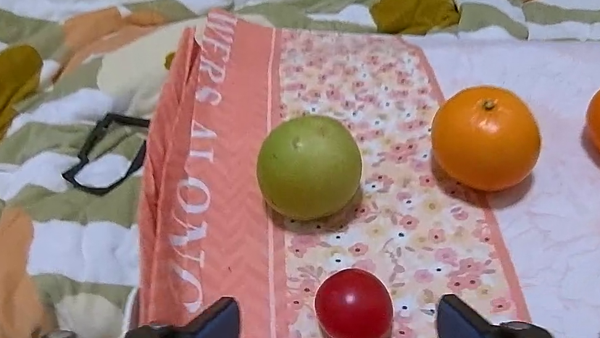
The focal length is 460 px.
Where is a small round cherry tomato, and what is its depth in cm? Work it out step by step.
Pixel: (353, 314)
Edges: (315, 316), (393, 308)
Size in pixels = sqrt((393 - 315)^2 + (316 - 308)^2) = 78 px
Actual size ≈ 3.2 cm
Depth = focal length * actual size / size in pixels = 460 * 3.2 / 78 = 18.9 cm
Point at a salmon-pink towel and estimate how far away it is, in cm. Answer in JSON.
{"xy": [216, 202], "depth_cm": 24.6}
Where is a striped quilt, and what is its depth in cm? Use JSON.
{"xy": [0, 116], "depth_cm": 62.7}
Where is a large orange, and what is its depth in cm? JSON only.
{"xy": [486, 138], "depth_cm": 21.5}
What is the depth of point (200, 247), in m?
0.23
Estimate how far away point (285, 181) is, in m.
0.21
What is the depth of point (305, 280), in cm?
21.4
